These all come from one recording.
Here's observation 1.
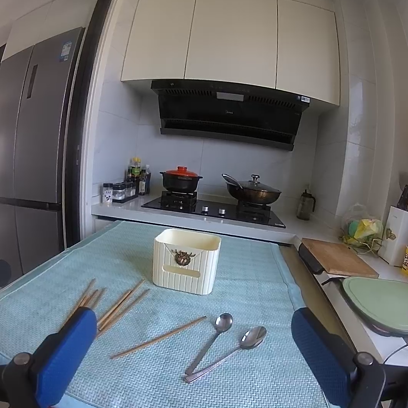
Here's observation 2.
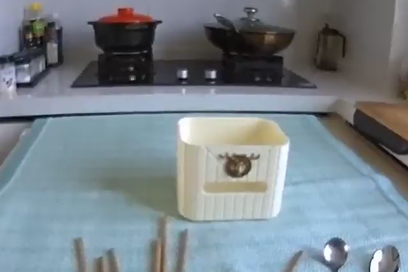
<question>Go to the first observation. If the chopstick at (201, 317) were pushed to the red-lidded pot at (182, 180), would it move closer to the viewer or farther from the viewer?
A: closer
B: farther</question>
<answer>B</answer>
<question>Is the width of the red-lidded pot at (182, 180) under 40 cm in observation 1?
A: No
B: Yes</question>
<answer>B</answer>
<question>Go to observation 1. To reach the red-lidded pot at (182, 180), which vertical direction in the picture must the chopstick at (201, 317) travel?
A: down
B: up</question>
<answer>B</answer>
